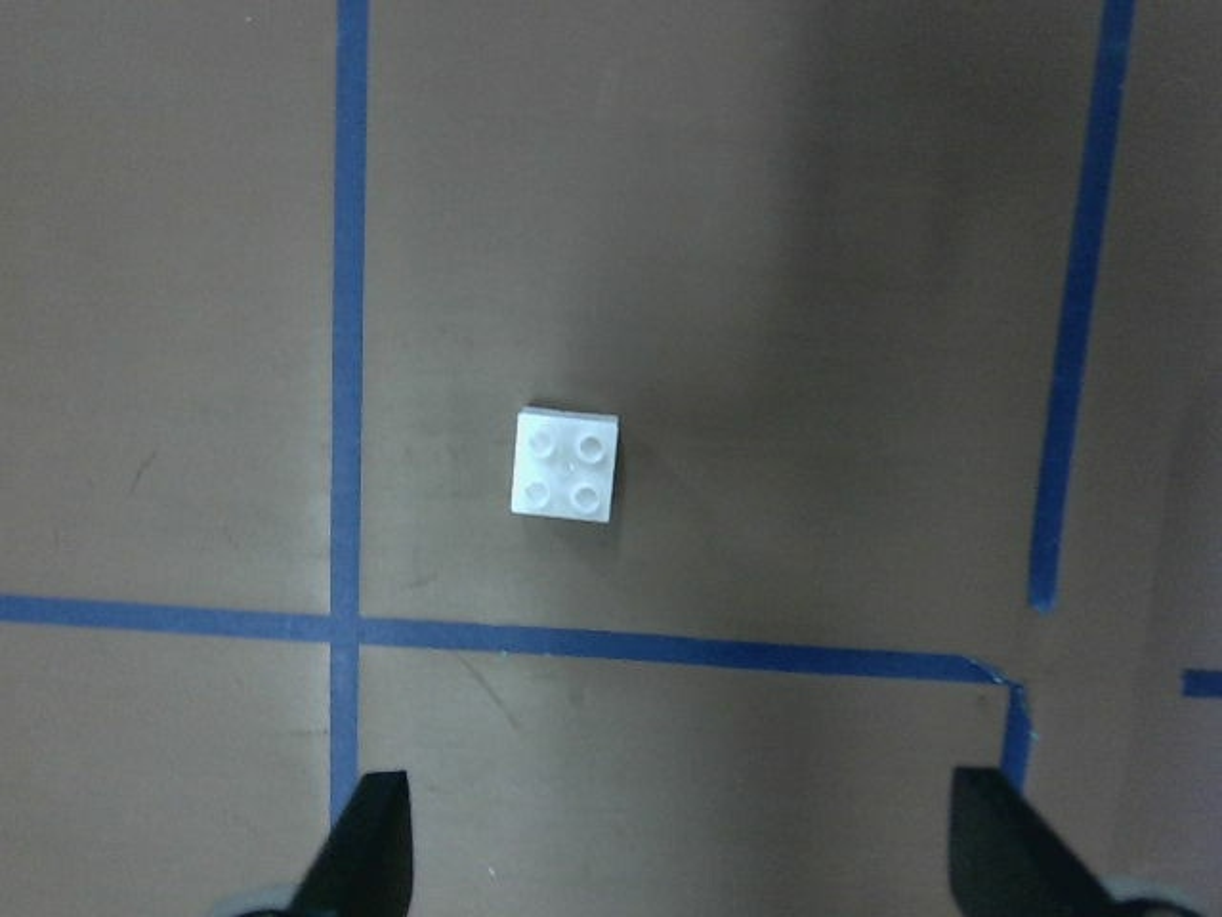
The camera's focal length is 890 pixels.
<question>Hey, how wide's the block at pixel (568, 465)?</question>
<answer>3.3 centimeters</answer>
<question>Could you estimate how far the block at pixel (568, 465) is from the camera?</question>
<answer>28.8 centimeters</answer>
